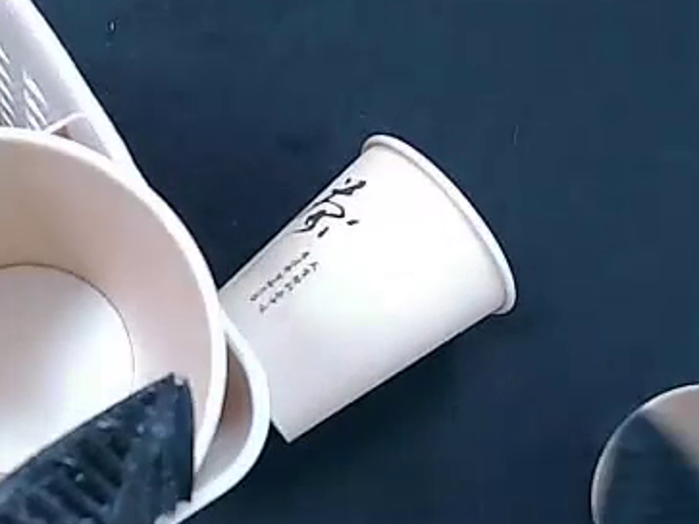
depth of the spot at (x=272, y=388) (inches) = 10.7
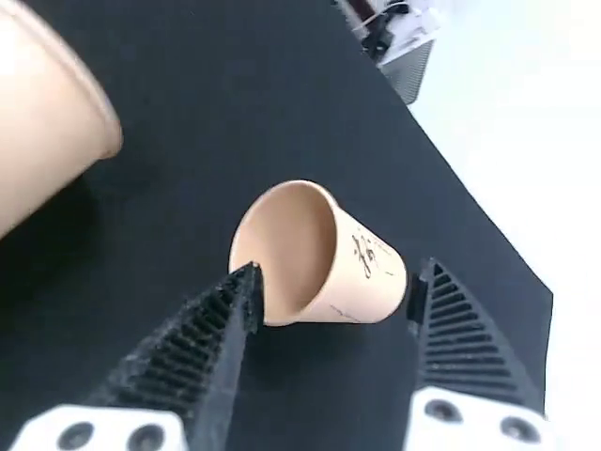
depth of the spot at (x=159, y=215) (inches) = 8.6
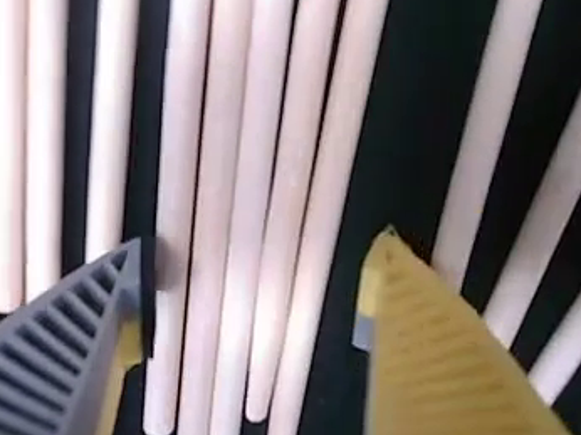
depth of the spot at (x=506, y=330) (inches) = 5.4
